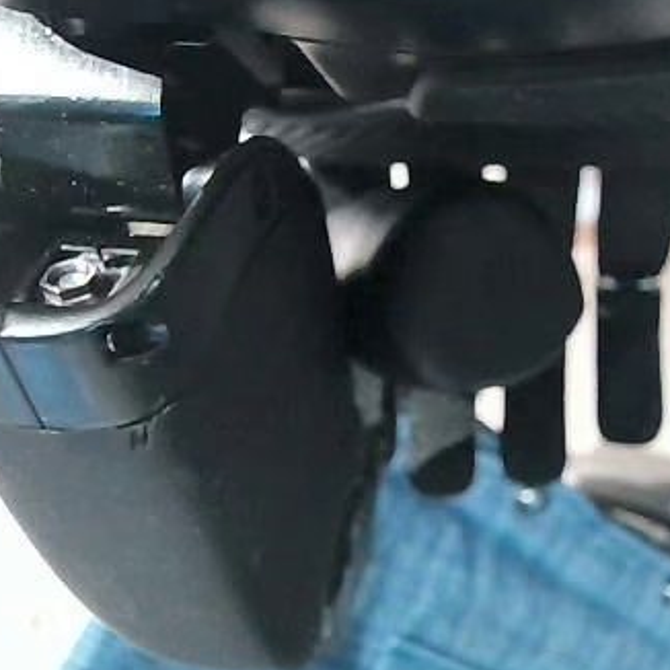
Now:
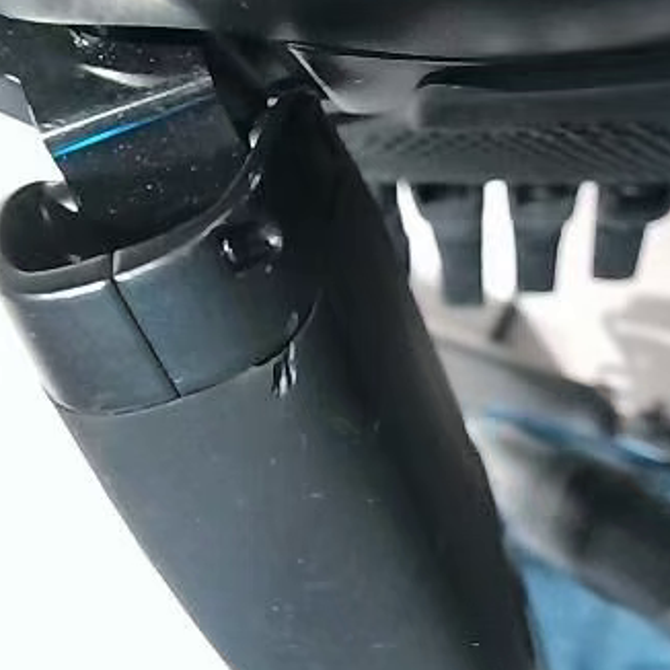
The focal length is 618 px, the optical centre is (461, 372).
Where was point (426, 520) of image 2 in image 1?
on the gripper
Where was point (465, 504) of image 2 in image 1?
on the gripper
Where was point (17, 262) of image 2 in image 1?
on the gripper
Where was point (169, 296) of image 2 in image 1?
moved
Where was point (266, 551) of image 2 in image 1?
moved
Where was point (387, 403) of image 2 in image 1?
on the gripper
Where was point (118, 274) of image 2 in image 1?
moved
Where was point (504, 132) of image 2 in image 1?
on the gripper
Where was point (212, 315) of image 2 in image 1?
moved
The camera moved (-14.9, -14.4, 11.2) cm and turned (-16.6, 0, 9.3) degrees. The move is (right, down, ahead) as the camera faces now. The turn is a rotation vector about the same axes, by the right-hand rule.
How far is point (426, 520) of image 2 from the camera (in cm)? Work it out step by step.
Match in image 1: it moves with the camera, so can't triangulate
Depth ≈ 7.7 cm
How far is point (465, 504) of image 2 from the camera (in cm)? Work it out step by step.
Match in image 1: it moves with the camera, so can't triangulate
Depth ≈ 8.2 cm
